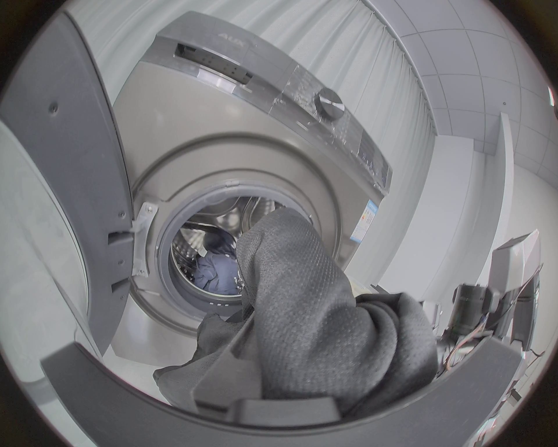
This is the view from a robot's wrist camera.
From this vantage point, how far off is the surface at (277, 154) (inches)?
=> roughly 8.9 in
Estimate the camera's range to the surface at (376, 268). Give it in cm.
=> roughly 185.2 cm
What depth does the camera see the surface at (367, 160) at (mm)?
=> roughly 287 mm
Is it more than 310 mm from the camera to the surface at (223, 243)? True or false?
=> true
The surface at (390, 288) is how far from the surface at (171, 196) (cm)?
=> roughly 271.4 cm
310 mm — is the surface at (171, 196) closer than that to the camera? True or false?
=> true
